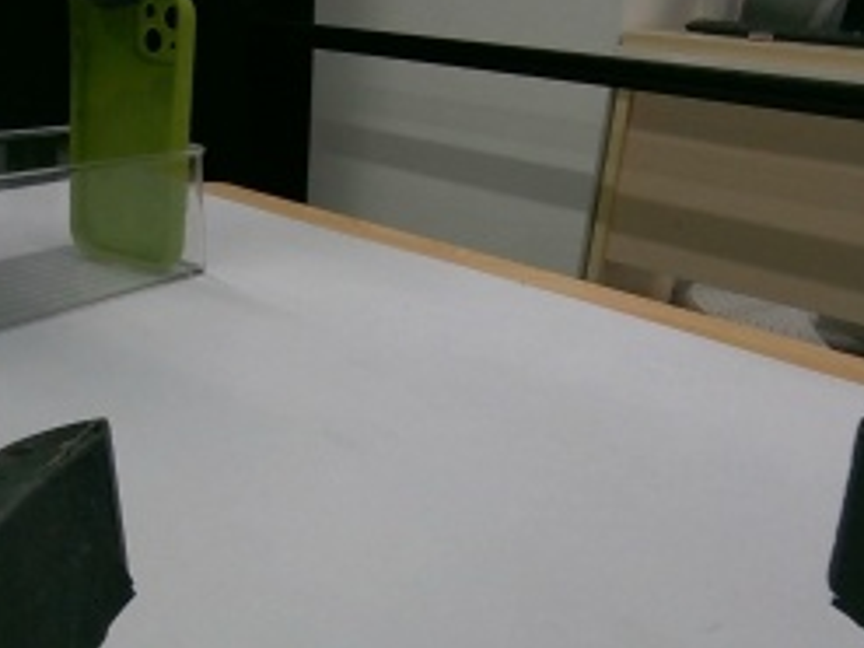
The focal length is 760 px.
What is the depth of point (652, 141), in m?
1.401
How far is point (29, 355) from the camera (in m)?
0.353
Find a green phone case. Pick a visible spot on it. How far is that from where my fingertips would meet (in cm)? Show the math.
Where the fingertips would meet: at (471, 443), depth ~ 11.2 cm
Green phone case: at (131, 40), depth ~ 41.2 cm
Forward = object depth - fingertip depth = 41.2 - 11.2 = 30.0 cm
Right of the fingertips ~ -16.1 cm
Down from the fingertips ~ -20.2 cm
Distance = sqrt(forward**2 + right**2 + down**2) = sqrt(30.0**2 + (-16.1)**2 + (-20.2)**2) = 39.6 cm
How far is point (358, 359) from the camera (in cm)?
36.9
